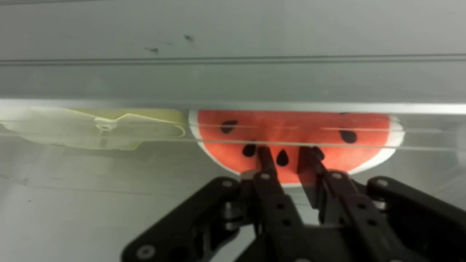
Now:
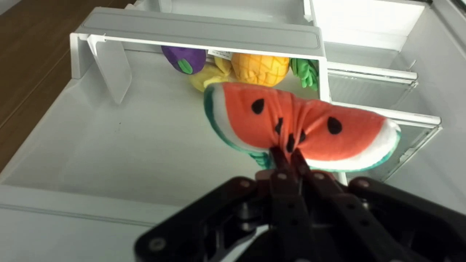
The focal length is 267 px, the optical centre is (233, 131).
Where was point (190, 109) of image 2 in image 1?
out of view
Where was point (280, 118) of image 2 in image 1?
moved
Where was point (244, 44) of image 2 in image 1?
out of view
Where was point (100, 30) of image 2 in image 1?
out of view
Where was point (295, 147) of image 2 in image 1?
moved
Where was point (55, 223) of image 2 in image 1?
[41, 10]
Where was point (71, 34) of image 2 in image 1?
out of view
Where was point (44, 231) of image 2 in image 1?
[26, 19]
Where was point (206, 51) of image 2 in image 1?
out of view
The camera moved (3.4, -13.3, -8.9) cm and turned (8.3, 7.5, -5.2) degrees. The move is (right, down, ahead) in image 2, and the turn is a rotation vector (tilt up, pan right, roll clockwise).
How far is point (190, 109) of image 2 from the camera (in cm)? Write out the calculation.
In image 1: out of view, so can't triangulate
Depth by eye ≈ 53.9 cm
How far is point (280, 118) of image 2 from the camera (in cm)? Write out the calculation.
In image 1: it moved, so can't triangulate
Depth by eye ≈ 15.9 cm
